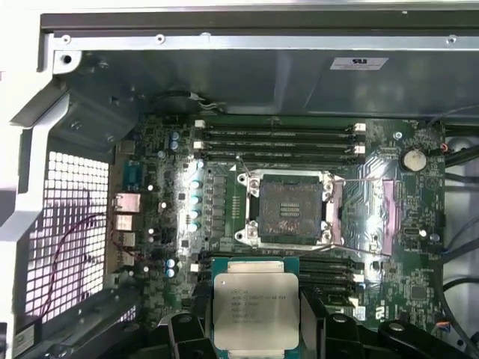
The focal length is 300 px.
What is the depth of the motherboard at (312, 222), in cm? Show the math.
True size ≈ 30.4 cm
Endpoints: (115, 219), (444, 224)
Apparent size = sqrt((444 - 115)^2 + (224 - 219)^2) = 329 px
Depth = focal length * true size / apparent size = 300 * 30.4 / 329 = 27.7 cm
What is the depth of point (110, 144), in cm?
24.5
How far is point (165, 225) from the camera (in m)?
0.295
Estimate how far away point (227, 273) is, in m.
0.145
